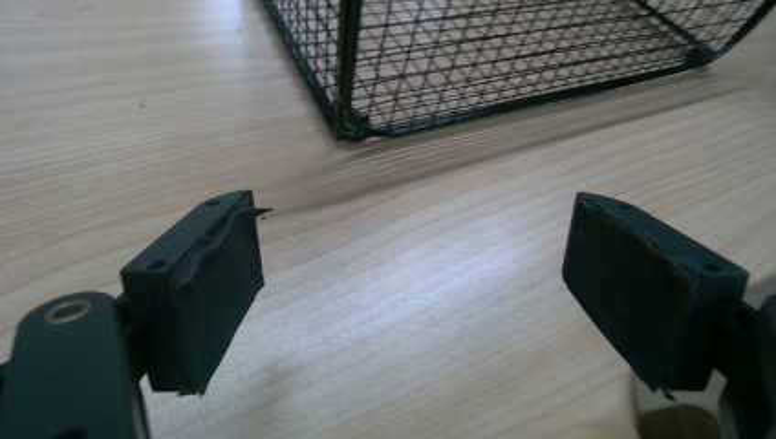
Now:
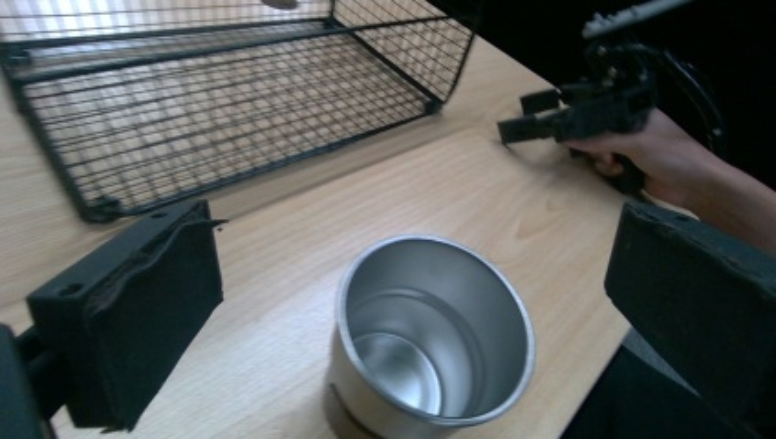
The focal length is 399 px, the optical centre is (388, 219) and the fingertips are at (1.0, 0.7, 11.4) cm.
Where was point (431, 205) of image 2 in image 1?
[720, 181]
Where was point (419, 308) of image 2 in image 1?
out of view
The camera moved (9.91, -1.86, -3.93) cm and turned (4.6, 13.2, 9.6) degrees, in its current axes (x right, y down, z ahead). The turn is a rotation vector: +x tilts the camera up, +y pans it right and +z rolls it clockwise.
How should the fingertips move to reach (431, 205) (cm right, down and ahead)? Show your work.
Same point in image 1: (720, 181)
Lens distortion: small
Without the rotation = (720, 181) rotated by (-4.6, -13.2, -9.6) degrees = (579, 176)
Disparity in x = 579 - 431 = 148 px
Pixels from centre = 579 - 388 = 191 px
Depth = (focal length * move right - pixels from centre * move ahead) / disparity = (399 * 9.91 - 191 * (-3.93)) / 148 = (3954.09 - (-750.63)) / 148 = 4704.72 / 148 = 31.8 cm
Right of the camera = (x - centre x) * depth / focal length = (431 - 388) * 31.8 / 399 = 3.4 cm
Down from the camera = (y - centre y) * depth / focal length = (205 - 219) * 31.8 / 399 = -1.1 cm
Offset = (right, down, depth) - fingertips = (3.4, -1.1, 31.8) - (1.0, 0.7, 11.4) = (2.4, -1.8, 20.4) cm
If I closed now, would that point be between the fingertips? no
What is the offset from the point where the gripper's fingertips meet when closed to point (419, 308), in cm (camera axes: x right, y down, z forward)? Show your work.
Same point in image 1: out of view, so can't triangulate
Depth by eye ≈ 20.5 cm
Right of the camera = (x - centre x) * depth / focal length = (419 - 388) * 20.5 / 399 = 1.6 cm
Down from the camera = (y - centre y) * depth / focal length = (308 - 219) * 20.5 / 399 = 4.6 cm
Offset = (right, down, depth) - fingertips = (1.6, 4.6, 20.5) - (1.0, 0.7, 11.4) = (0.6, 3.9, 9.1) cm
If I closed now, would that point be between the fingertips? no
